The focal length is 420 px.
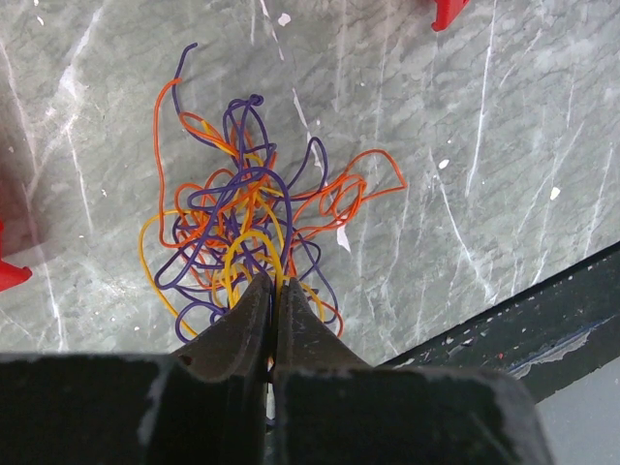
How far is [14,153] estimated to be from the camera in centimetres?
21.6

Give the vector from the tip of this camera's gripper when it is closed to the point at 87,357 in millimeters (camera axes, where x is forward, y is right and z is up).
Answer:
(-115, -8, 8)

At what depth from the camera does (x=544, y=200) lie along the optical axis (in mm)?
331

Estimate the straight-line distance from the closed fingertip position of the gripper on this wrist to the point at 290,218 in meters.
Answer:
0.114

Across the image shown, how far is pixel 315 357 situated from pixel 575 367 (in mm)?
415

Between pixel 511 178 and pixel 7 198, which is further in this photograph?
pixel 511 178

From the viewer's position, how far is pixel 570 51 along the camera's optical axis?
0.977 ft

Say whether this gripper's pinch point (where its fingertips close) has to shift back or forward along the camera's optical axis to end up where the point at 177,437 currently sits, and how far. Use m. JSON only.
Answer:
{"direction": "back", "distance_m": 0.111}

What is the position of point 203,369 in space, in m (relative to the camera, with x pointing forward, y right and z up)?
(0.070, -0.018, -0.023)

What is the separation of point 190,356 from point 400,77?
0.239 meters

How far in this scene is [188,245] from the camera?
25.3 cm

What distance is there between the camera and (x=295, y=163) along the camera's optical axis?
264 mm

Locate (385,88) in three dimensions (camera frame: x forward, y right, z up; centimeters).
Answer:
(26.6, 4.7, 9.1)

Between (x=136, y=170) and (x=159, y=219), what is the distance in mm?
32

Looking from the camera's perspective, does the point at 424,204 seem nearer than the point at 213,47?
No

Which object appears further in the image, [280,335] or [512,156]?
[512,156]

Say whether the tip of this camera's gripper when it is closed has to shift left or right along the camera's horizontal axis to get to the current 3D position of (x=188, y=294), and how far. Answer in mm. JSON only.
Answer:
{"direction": "left", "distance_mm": 68}

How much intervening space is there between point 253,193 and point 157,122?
6.7 cm

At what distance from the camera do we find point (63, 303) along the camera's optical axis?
24.7 cm

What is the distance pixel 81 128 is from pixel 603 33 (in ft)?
1.154

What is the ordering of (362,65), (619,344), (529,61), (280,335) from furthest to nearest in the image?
(619,344)
(529,61)
(362,65)
(280,335)

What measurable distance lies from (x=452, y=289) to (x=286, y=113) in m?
0.188

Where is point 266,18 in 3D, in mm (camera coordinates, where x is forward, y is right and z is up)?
(234, -24, 120)

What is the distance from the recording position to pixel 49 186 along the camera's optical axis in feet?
0.743

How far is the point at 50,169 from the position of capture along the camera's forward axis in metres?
0.224

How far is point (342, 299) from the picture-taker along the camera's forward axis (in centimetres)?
30.4

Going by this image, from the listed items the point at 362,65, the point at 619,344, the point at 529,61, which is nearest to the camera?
the point at 362,65
